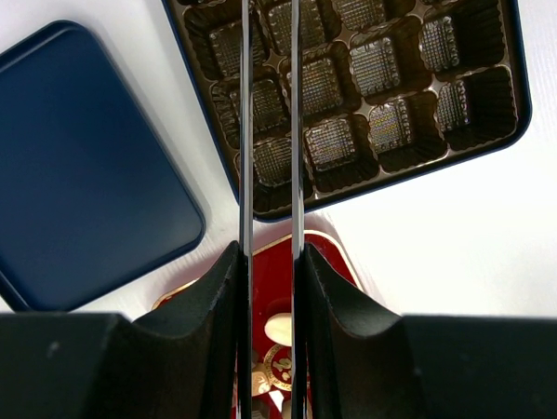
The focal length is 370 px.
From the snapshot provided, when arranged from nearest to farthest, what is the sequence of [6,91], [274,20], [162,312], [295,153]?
[162,312]
[295,153]
[274,20]
[6,91]

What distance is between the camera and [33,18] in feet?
0.83

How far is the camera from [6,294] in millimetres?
305

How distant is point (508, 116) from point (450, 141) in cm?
3.5

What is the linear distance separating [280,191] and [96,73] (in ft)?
0.52

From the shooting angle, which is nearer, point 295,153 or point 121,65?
point 295,153

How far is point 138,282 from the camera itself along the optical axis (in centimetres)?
30.8

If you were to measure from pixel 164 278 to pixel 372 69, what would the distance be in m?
0.23

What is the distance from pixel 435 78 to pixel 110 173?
238mm

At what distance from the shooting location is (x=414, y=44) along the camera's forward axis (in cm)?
21.9

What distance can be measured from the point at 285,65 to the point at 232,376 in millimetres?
204

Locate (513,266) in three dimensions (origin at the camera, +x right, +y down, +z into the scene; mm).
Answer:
(194, 47, 297)

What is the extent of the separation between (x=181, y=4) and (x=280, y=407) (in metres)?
0.33

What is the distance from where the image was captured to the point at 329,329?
67 millimetres

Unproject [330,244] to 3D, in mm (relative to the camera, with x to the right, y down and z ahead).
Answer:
(40, 27, 280)

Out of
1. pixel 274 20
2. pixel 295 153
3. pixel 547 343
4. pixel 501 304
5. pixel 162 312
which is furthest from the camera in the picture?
pixel 501 304

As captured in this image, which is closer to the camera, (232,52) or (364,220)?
(232,52)

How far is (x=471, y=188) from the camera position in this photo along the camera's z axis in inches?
11.03

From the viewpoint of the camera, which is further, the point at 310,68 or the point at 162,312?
the point at 310,68

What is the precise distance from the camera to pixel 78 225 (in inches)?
11.61

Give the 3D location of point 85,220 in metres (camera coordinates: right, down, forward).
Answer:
(-0.156, 0.009, 0.294)

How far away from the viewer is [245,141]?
139 millimetres

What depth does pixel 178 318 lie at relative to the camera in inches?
2.92
